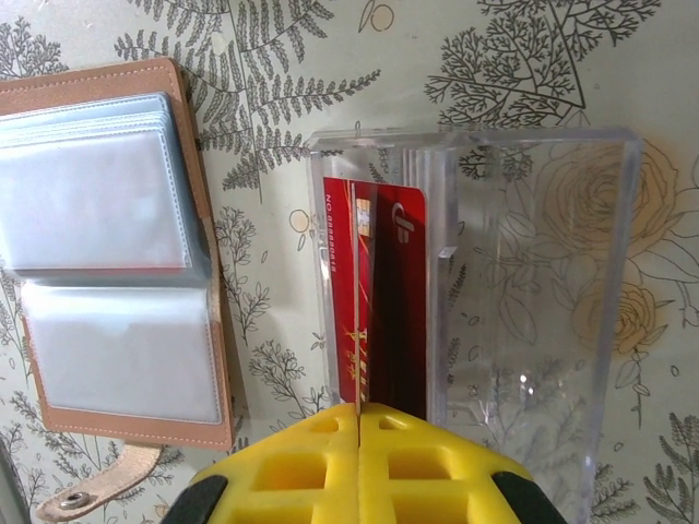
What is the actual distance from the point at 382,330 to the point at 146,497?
20.4 cm

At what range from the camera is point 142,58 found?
157mm

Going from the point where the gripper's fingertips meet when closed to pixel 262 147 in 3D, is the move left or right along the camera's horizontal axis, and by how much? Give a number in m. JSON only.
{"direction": "left", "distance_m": 0.034}

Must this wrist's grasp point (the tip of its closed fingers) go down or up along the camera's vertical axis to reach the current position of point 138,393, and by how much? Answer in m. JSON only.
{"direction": "down", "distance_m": 0.024}

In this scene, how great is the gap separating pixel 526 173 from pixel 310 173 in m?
0.074

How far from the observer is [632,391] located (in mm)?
150

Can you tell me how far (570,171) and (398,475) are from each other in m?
0.108

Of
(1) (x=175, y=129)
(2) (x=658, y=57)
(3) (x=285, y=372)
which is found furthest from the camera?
(3) (x=285, y=372)

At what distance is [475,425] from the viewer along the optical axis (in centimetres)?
16.8

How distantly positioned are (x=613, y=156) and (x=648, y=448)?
0.353 feet

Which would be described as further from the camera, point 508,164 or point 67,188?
point 67,188

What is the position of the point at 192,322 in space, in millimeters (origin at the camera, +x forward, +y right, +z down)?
(174, -65, 25)

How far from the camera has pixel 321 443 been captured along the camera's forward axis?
72mm

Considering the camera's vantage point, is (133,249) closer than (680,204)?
No

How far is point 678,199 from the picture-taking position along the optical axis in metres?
0.129

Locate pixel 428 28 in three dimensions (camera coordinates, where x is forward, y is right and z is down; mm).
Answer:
(132, 24, -72)

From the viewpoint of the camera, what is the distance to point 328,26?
138mm

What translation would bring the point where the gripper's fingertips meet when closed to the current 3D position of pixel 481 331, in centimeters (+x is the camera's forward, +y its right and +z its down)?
(6.3, 4.6, -1.0)

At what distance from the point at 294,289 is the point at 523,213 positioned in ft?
0.293

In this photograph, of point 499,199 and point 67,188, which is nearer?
point 499,199

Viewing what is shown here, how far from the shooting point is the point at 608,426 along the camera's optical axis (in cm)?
15.5

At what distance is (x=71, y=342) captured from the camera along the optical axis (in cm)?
19.1

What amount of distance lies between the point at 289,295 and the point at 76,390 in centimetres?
11.7

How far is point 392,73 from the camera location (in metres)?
0.138

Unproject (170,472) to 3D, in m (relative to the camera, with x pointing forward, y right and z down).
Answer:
(0.221, -0.095, 0.110)

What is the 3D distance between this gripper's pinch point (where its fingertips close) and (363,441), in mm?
22

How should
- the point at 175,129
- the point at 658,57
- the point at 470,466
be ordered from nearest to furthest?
the point at 470,466 < the point at 658,57 < the point at 175,129
